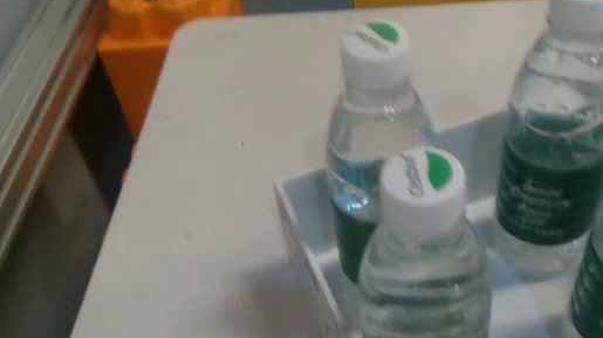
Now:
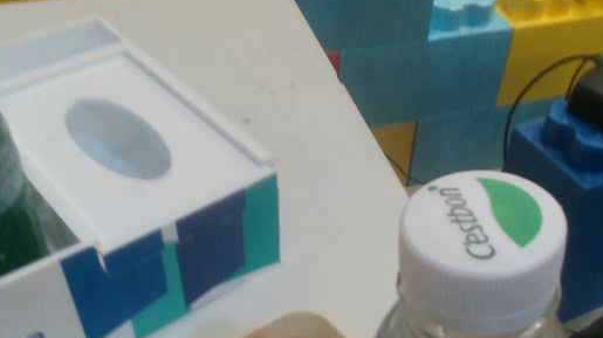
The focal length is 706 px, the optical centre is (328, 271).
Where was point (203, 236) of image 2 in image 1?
out of view
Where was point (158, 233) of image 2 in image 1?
out of view
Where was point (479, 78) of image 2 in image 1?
out of view
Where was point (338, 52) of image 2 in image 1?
out of view
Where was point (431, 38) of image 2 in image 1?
out of view
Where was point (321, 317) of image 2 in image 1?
out of view
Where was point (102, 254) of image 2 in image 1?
out of view
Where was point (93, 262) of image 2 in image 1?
out of view
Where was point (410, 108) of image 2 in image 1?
out of view
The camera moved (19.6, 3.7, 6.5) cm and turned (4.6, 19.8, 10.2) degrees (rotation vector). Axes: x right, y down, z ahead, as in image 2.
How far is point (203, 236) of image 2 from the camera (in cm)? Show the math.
Match in image 1: out of view, so can't triangulate
Depth by eye ≈ 37.1 cm
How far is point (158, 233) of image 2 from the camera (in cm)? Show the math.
Match in image 1: out of view, so can't triangulate
Depth by eye ≈ 34.7 cm
